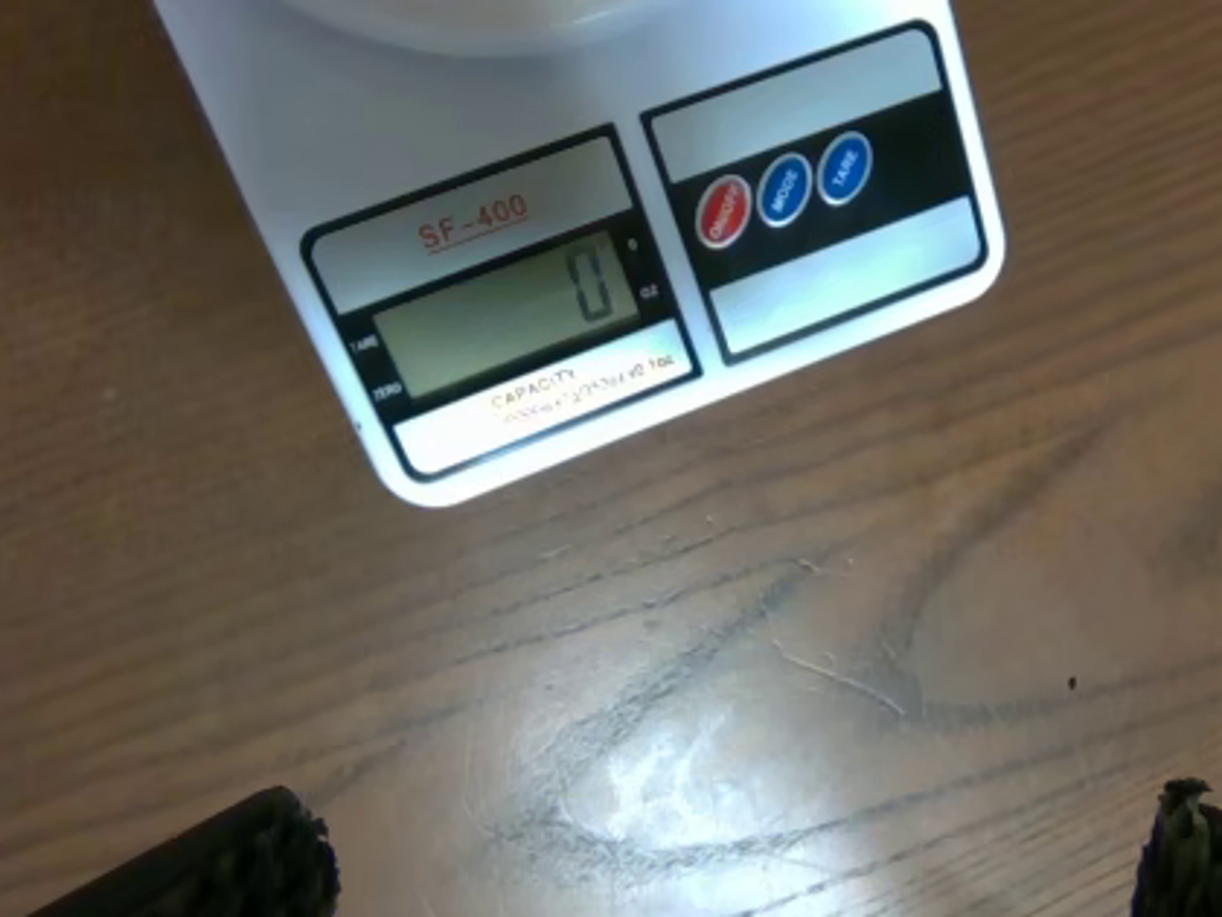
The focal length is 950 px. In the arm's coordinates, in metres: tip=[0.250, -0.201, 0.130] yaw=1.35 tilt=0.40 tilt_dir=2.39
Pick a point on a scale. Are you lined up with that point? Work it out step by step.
Scale: at (597, 228)
Spot straight below the gripper: (618, 600)
Gap right in the picture ≈ -0.006 m
Gap up in the picture ≈ 0.083 m
Picture right, in the arm's axes = (cos(yaw), sin(yaw)) = (cos(1.35), sin(1.35)) = (0.219, 0.976)
Picture up, in the arm's axes = (-sin(yaw), cos(yaw)) = (-0.976, 0.219)
Move = gap right * picture right + gap up * picture up = -0.006 * (0.219, 0.976) + 0.083 * (-0.976, 0.219) = (-0.082, 0.012) m
Goal = tip + move = (0.250, -0.201) + (-0.082, 0.012) = (0.168, -0.189) m
Length of the move = sqrt((-0.082)^2 + 0.012^2) = 0.083 m
Lined up (within 0.02 m)? 0.083 >= 0.02, so no
